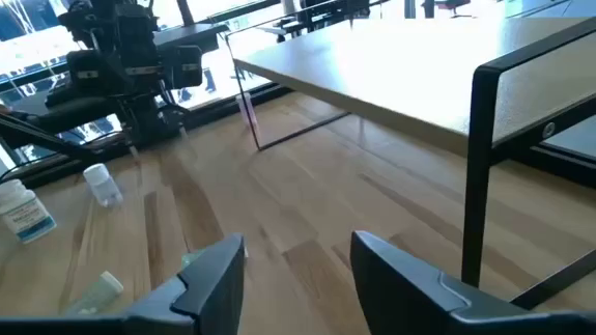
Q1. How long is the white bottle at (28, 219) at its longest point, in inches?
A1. Approx. 3.4 inches

